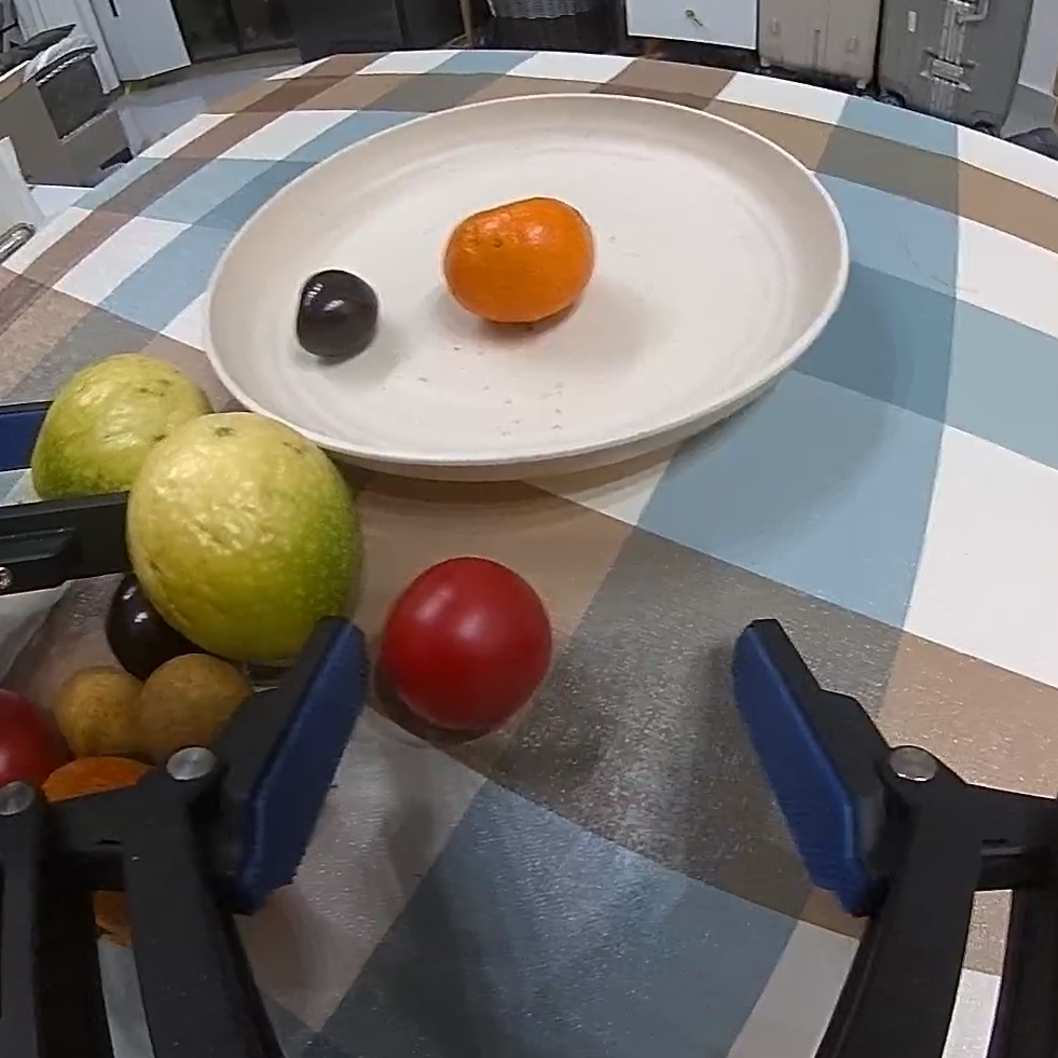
> To tow the paler guava at [243, 531] toward the nearer side edge of the picture, do you pull it left?
yes
> If this photo were placed immediately to the right of another photo, would the dark plum be closer to the join than to this photo's outer edge?
yes
> Starting at the green-yellow guava at [119, 423] in the picture, which direction, right or left, leads horizontally to the dark plum?
right
> If a reach ended at the paler guava at [243, 531] instead of the mandarin at [518, 259], which way must the arm go to fix it, right or left?
right
> Suppose the cream plate at [733, 326] gets bumped rightward in the photo. Does that move it toward the centre?
no
> Which side edge of the image is the green-yellow guava at [119, 423] not close to, left or right?
right
